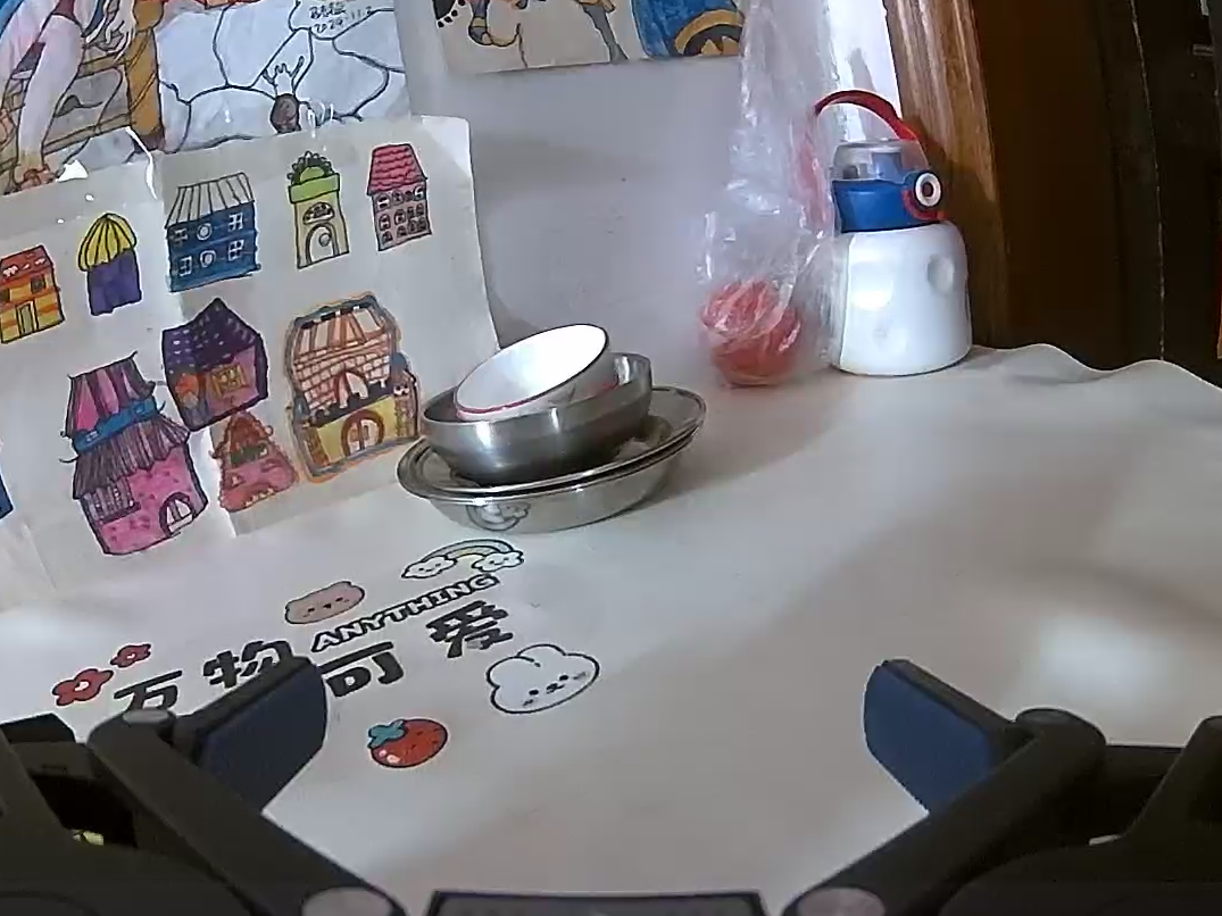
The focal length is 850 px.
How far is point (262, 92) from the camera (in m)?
0.430
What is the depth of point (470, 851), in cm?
21.9
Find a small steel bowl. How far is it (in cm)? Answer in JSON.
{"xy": [563, 439], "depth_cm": 40.5}
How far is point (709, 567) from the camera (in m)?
0.353
